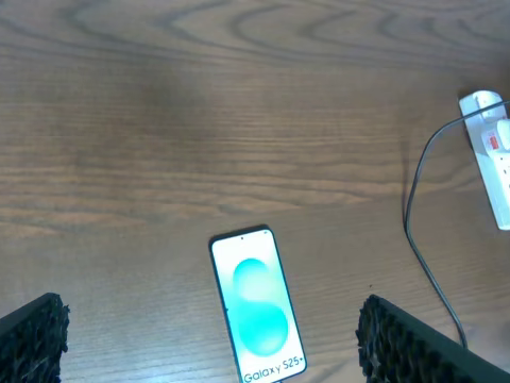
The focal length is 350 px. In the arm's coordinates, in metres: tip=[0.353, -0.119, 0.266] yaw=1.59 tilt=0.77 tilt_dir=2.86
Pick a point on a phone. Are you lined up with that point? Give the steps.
Phone: at (271, 361)
Where the gripper would land if it went straight down: (140, 293)
Error right in the image ≈ 0.138 m
Error up in the image ≈ -0.068 m
Image right, in the arm's axes = (cos(yaw), sin(yaw)) = (cos(1.59), sin(1.59)) = (-0.019, 1.000)
Image up, in the arm's axes = (-sin(yaw), cos(yaw)) = (-1.000, -0.019)
Move = error right × image right + error up × image up = 0.138 × (-0.019, 1.000) + (-0.068) × (-1.000, -0.019) = (0.065, 0.139) m
New position = tip + move = (0.353, -0.119) + (0.065, 0.139) = (0.418, 0.020) m
Length of the move = √(0.065² + 0.139²) = 0.153 m
Lined up (within 0.02 m)? 0.153 ≥ 0.02, so no
